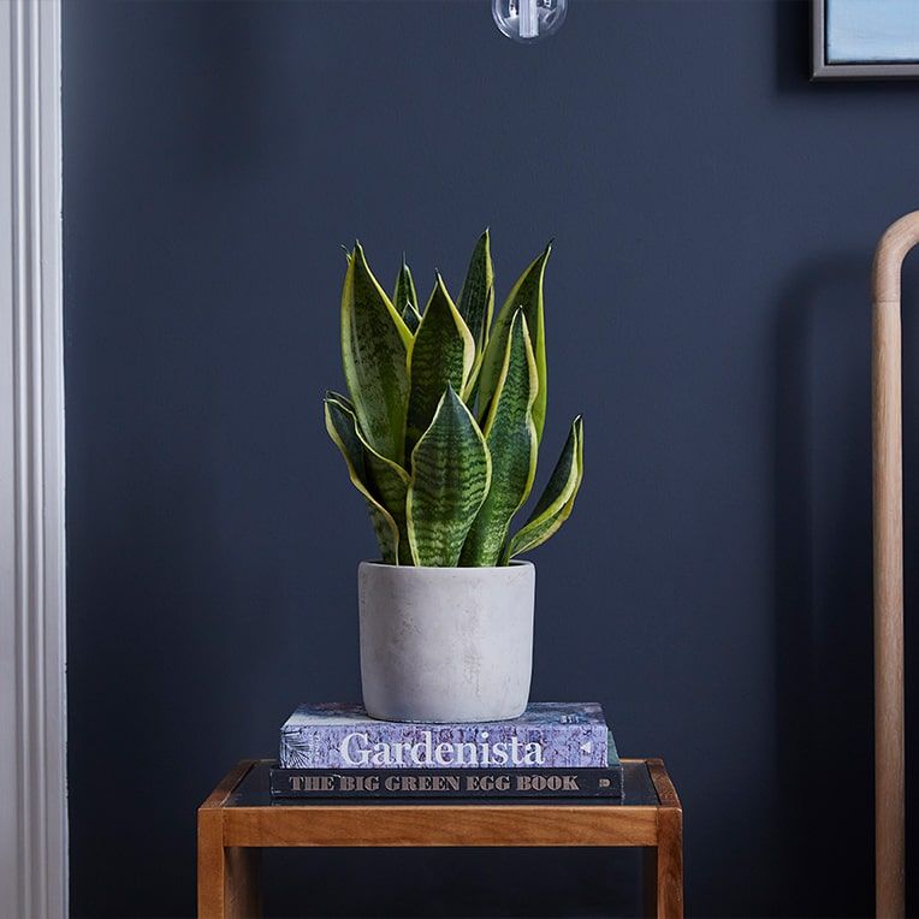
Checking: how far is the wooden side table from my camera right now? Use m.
1.54 m.
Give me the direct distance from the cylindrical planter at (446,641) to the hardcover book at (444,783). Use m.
0.11 m.
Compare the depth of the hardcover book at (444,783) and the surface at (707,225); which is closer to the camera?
The hardcover book at (444,783).
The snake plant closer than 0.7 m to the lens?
No.
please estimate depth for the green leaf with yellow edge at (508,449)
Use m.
1.63 m.
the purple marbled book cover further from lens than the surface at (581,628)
No.
